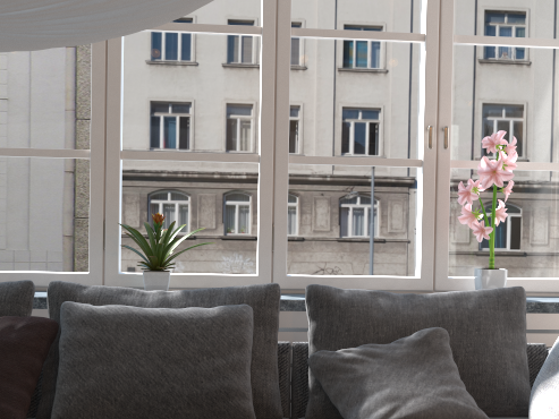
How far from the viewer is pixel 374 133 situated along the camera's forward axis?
188 ft

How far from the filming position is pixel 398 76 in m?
57.2

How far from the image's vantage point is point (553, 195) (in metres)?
52.2

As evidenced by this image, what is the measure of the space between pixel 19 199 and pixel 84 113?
6286mm

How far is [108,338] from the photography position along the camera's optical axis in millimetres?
3336

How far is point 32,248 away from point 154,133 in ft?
32.2

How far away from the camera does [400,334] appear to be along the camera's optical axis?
11.5ft

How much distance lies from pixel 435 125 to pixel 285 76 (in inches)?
26.3

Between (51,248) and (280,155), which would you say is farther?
(51,248)

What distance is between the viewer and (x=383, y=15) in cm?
5739

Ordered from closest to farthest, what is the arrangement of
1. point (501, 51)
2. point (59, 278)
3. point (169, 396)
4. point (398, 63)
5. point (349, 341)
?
point (169, 396), point (349, 341), point (59, 278), point (501, 51), point (398, 63)

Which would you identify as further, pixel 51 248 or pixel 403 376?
pixel 51 248

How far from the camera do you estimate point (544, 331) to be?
4.26 metres

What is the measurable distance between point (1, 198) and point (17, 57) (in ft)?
27.2

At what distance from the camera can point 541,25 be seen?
52.8 meters

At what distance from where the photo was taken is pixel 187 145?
5955 centimetres

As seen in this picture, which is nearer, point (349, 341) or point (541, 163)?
point (349, 341)

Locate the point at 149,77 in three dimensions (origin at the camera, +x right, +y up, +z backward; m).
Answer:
(-7.65, 7.76, -59.96)

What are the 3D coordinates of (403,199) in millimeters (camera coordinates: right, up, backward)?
(7039, 542, -56813)

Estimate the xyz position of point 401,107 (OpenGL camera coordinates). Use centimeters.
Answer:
(698, 583, -5706)

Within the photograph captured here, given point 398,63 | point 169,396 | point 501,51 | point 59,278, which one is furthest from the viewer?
point 398,63

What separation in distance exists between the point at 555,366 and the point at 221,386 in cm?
108

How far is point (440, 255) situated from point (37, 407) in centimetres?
175
